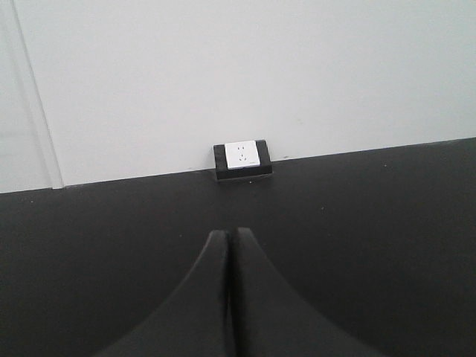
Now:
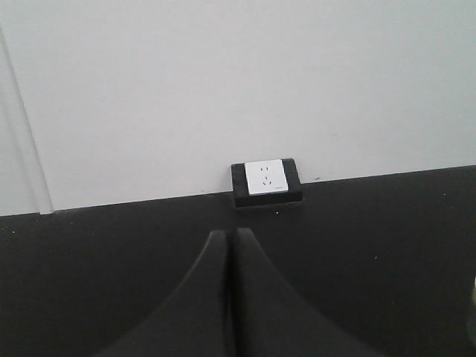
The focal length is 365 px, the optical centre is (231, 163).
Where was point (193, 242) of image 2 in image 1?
[182, 203]
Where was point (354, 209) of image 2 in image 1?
[312, 177]
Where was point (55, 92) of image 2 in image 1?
[66, 85]
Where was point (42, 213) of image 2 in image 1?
[53, 188]
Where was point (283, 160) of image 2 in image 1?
[257, 141]
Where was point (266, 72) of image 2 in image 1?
[240, 68]
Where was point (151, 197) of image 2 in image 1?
[146, 174]
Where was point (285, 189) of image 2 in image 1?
[258, 163]
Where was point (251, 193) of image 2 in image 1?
[229, 167]
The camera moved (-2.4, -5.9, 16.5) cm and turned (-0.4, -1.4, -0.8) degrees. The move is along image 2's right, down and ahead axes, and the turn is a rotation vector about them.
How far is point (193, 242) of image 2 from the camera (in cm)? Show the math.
Same point in image 1: (182, 203)
Lens distortion: small
Without the rotation = (182, 203) rotated by (0.4, 1.4, 0.8) degrees = (191, 200)
Disparity in y = 200 - 242 = -42 px
Pixels from centre = 200 - 163 = 37 px
Depth = (focal length * move down - pixels from centre * move ahead) / disparity = (365 * (-5.9) - 37 * 16.5) / (-42) = (-2153.5 - 610.5) / (-42) = -2764 / (-42) = 65.8 cm
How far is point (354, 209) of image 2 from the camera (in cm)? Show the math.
Same point in image 1: (312, 177)
Lens distortion: small
Without the rotation = (312, 177) rotated by (0.4, 1.4, 0.8) degrees = (321, 176)
Disparity in x = 321 - 354 = -33 px
Pixels from centre = 321 - 231 = 90 px
Depth = (focal length * move right - pixels from centre * move ahead) / disparity = (365 * (-2.4) - 90 * 16.5) / (-33) = (-876 - 1485) / (-33) = -2361 / (-33) = 71.5 cm
